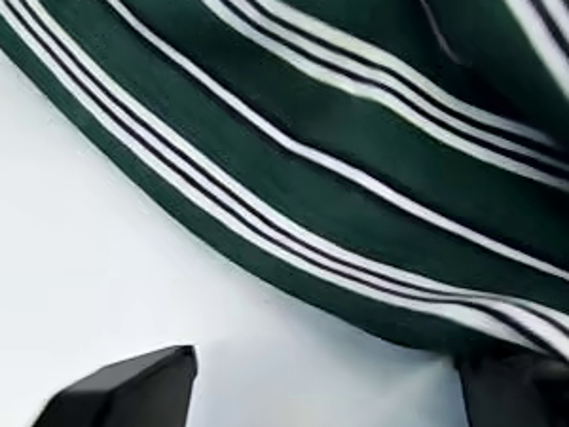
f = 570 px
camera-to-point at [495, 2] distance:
100 mm
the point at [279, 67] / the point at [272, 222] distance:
36 mm
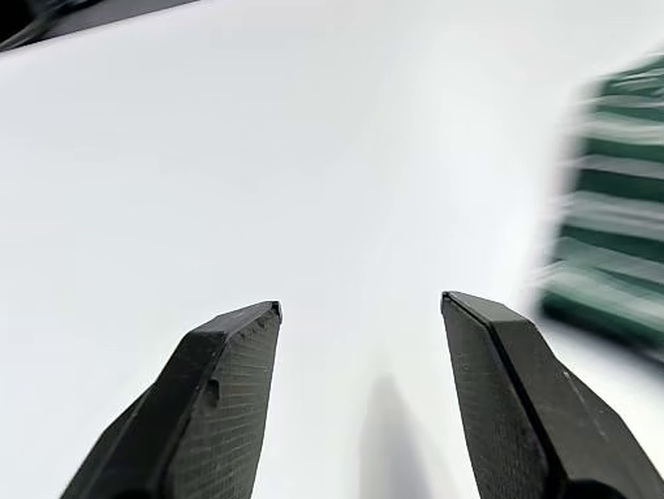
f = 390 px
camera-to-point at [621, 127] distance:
187 mm
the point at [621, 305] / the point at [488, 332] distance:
95 mm
